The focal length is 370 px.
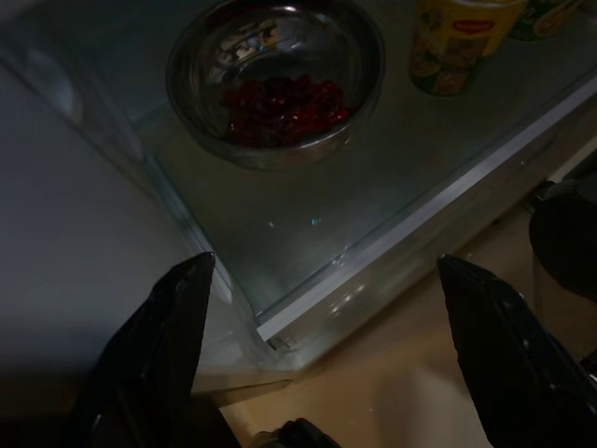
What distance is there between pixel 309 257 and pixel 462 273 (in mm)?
215

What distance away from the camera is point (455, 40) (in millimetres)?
277

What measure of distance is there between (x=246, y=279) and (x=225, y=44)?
190 millimetres

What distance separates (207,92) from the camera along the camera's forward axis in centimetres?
29.5

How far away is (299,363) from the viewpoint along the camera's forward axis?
495 mm

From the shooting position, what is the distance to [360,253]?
307 mm

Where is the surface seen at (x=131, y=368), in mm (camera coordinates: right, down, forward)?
(-30, 26, 66)

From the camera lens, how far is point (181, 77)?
276 millimetres

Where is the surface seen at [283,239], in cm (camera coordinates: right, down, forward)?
(-1.3, 1.3, 31.2)

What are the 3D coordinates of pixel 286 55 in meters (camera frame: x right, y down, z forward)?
(-0.010, -0.141, 0.310)

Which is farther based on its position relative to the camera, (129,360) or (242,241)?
(242,241)

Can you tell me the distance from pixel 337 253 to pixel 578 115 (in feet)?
0.93

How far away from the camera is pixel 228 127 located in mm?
299

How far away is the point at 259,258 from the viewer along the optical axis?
1.010 ft

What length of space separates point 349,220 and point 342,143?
69 mm

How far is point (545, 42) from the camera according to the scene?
0.35m

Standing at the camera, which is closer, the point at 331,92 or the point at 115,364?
the point at 115,364

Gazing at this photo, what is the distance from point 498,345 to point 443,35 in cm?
27.0

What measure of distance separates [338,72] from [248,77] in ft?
0.24

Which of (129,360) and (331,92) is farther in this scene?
(331,92)

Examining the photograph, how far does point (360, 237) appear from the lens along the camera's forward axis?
1.016 ft
